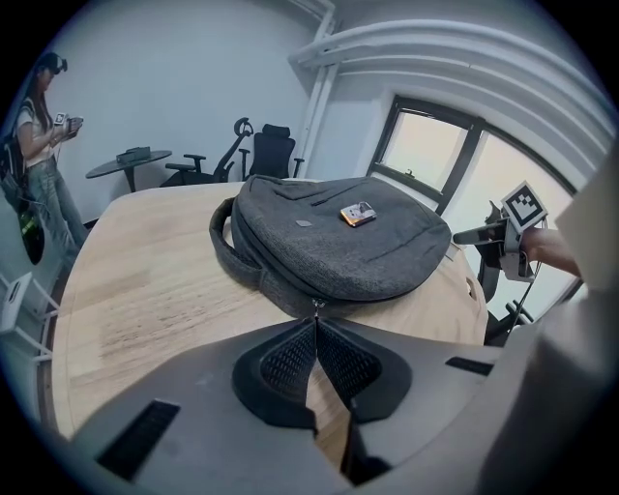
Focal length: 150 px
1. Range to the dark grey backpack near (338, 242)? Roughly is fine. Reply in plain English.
It's 19 centimeters away.
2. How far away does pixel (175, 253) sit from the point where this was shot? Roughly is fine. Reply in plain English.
The depth is 15 centimeters.
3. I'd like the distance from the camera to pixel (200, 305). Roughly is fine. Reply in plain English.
12 centimeters.
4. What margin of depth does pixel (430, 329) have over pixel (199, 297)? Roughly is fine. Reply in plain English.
3 centimeters, approximately.
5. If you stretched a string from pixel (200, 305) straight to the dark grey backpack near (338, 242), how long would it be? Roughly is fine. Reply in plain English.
About 18 centimeters, straight-line.
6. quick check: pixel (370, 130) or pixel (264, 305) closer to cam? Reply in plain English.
Going with pixel (264, 305).
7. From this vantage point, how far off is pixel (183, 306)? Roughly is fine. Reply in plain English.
Maybe 11 centimeters.
